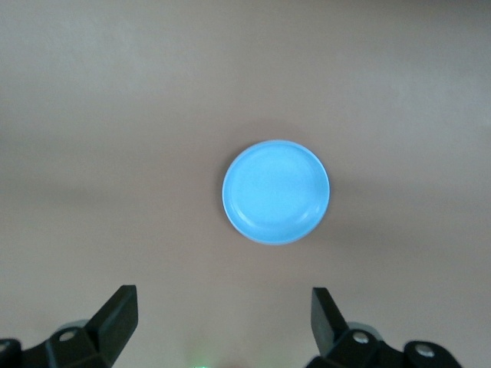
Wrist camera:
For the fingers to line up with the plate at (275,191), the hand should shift 6.7 centimeters right.
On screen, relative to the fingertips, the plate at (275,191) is higher.
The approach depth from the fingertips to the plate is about 40.7 centimeters.
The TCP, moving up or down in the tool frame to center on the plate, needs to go 0.1 centimeters up.
